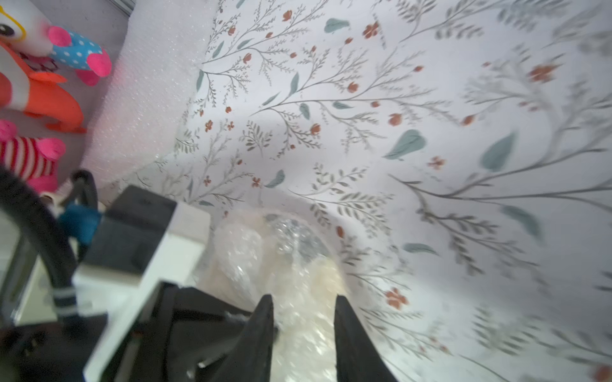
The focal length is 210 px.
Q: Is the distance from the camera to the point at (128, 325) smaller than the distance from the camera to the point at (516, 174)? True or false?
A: true
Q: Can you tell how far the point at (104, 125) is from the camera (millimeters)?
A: 456
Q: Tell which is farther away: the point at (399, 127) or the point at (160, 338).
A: point at (399, 127)
